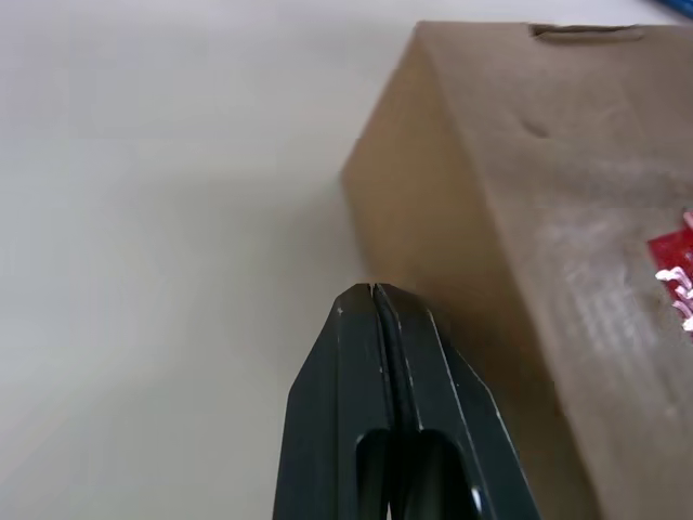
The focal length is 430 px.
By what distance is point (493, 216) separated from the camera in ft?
0.26

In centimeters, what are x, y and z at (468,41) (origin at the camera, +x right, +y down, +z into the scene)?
(2.7, -4.9, 9.4)

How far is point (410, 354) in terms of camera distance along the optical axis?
0.07 meters

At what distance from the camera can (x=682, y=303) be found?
81 millimetres

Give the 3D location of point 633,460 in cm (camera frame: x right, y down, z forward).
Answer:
(4.5, 3.1, 6.6)

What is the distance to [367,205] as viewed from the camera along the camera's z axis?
11.8 cm

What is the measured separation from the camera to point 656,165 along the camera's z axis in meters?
0.09

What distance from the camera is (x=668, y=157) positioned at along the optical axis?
0.10 m

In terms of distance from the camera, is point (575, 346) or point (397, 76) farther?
point (397, 76)

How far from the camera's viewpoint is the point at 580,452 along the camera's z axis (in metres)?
0.07

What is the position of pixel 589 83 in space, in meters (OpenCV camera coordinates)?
(0.057, -0.042, 0.099)

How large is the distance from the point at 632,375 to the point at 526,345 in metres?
0.02

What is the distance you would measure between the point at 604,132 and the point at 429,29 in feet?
0.15

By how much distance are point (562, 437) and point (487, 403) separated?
0.63 inches

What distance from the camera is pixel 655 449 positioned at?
6.7cm

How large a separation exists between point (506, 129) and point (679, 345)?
51 millimetres

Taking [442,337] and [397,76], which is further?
[397,76]

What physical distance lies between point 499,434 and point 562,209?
46 mm

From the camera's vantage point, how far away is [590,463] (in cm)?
6.5

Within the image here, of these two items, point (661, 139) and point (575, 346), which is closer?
point (575, 346)
